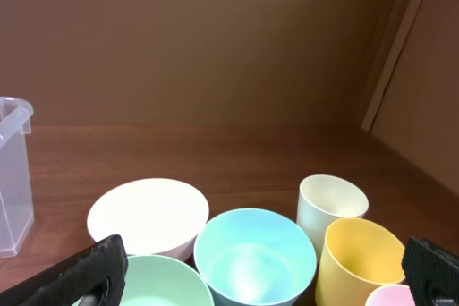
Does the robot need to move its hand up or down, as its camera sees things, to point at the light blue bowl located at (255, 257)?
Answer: down
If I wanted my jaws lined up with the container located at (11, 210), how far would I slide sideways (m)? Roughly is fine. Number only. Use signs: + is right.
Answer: -0.25
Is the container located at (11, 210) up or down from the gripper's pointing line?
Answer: down
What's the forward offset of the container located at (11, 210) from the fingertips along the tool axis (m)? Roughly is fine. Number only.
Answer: 0.15
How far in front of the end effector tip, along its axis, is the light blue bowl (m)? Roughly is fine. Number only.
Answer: 0.18
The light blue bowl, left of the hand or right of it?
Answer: left
